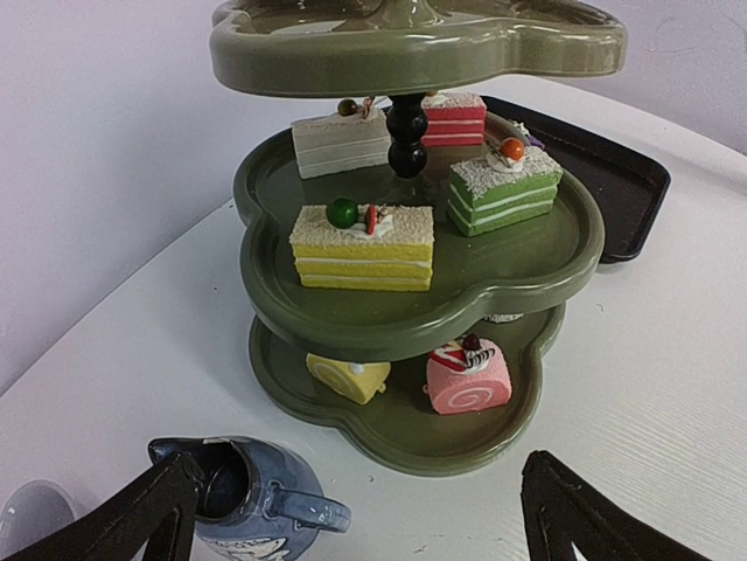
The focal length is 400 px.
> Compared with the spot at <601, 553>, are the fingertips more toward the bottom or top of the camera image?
The fingertips are closer to the top edge than the spot at <601, 553>.
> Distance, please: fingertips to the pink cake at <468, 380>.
The gap between the jaw tips and the pink cake at <468, 380> is about 0.175 m.
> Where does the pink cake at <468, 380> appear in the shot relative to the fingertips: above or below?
In the shot, the pink cake at <468, 380> is above the fingertips.
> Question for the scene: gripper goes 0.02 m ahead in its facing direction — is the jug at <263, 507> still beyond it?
Yes.
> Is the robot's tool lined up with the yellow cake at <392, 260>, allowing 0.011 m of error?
No.
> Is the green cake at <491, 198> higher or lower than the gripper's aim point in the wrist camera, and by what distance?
The up/down offset of the green cake at <491, 198> from the tool axis, in the gripper's frame, is 0.038 m up.
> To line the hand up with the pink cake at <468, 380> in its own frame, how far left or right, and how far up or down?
To line the gripper up with the pink cake at <468, 380> in its own frame, it should move 0.070 m right and 0.084 m down.
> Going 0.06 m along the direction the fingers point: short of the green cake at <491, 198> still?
Yes.
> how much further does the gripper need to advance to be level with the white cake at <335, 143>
Looking down the gripper's axis, the fingertips are behind the white cake at <335, 143> by 0.216 m.
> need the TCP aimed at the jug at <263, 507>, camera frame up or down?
In the camera picture, the vertical way to aim at the jug at <263, 507> is down.
